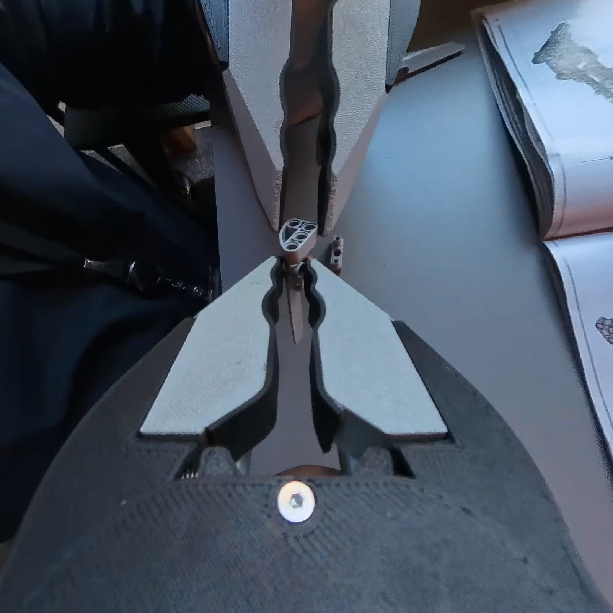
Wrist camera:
the blade near (295, 314) depth (from camera) (inches) = 6.2
distance camera to the spot at (591, 255) (inches) = 7.7
more remote of the spot at (553, 271) and the spot at (366, 602) = spot at (553, 271)
distance from camera to the spot at (27, 17) (inches) = 8.5
the spot at (319, 82) depth (from camera) (inches) = 5.3
nearest to cam (the spot at (74, 301)|the spot at (104, 108)) = spot at (74, 301)
est. distance the spot at (319, 82) to the blade near (295, 314) (inches) = 4.3
